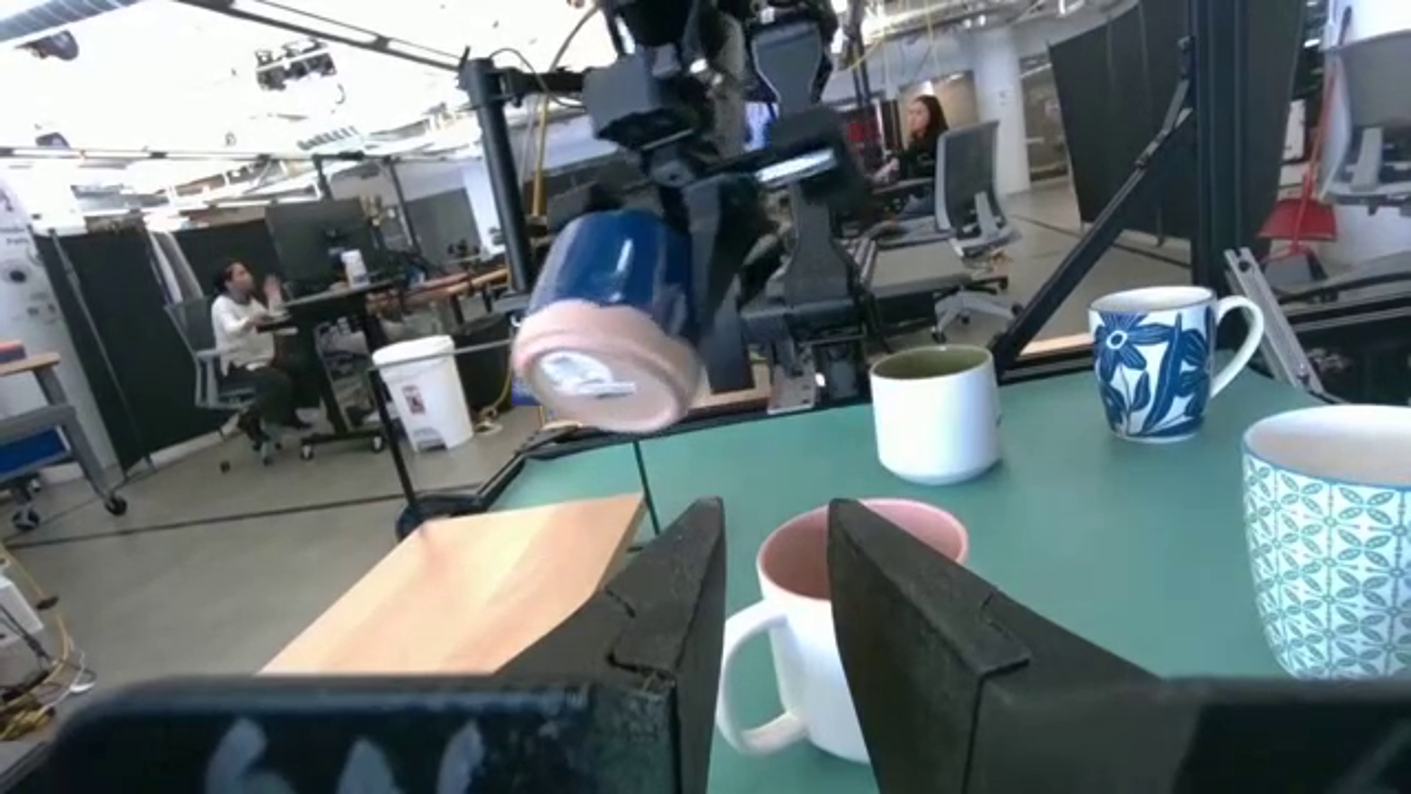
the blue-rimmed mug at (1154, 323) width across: 5.2 inches
